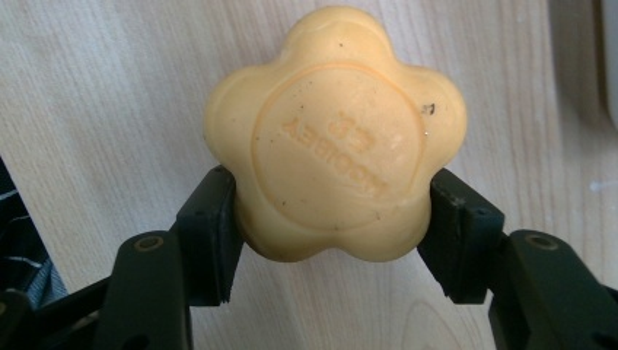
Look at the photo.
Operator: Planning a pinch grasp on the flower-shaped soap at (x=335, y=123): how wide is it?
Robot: My estimate is 2.3 inches.
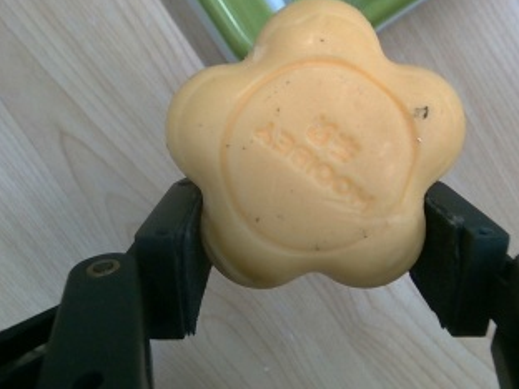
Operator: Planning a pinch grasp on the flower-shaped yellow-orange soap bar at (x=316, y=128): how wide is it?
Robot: My estimate is 2.3 inches.
